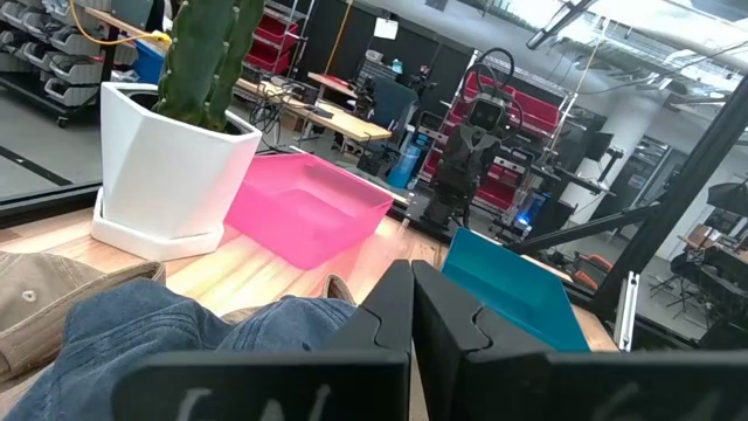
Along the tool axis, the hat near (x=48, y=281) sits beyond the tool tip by 14 cm.
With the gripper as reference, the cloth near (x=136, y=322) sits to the left.
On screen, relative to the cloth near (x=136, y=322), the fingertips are higher.
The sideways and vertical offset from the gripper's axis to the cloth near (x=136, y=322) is 13 cm to the left and 6 cm down.
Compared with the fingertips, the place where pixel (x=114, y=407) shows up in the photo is lower.
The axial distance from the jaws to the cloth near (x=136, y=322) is 6 cm.
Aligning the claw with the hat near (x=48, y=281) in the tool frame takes 25 cm to the left and 8 cm down.
